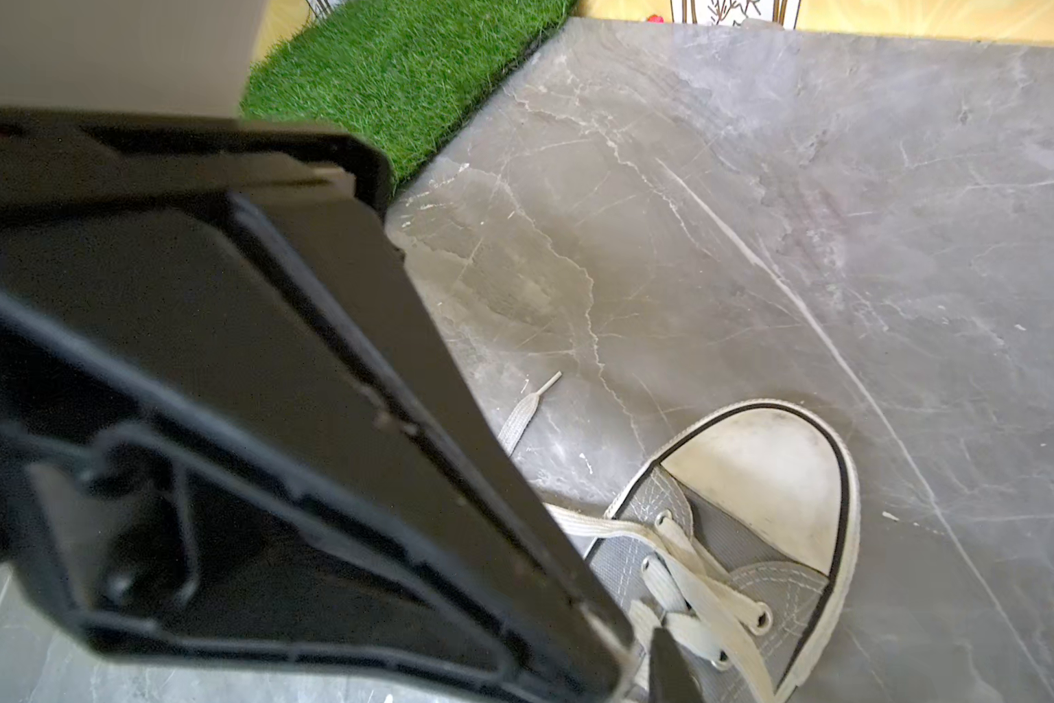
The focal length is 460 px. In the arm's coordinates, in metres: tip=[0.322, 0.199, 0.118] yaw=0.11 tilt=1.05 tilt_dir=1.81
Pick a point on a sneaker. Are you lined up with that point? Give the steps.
Sneaker: pixel (723, 552)
Where the gripper would land if lowered vertically: (596, 651)
Offset right in the image ~ 0.031 m
Offset up in the image ~ 0.035 m
Image right, in the arm's axes = (cos(yaw), sin(yaw)) = (cos(0.11), sin(0.11)) = (0.994, 0.110)
Image up, in the arm's axes = (-sin(yaw), cos(yaw)) = (-0.110, 0.994)
Move = offset right * image right + offset up * image up = 0.031 * (0.994, 0.110) + 0.035 * (-0.110, 0.994) = (0.027, 0.038) m
Goal = tip + move = (0.322, 0.199) + (0.027, 0.038) = (0.349, 0.237) m
Length of the move = sqrt(0.027**2 + 0.038**2) = 0.047 m
Lined up (within 0.02 m)? 0.047 >= 0.02, so no
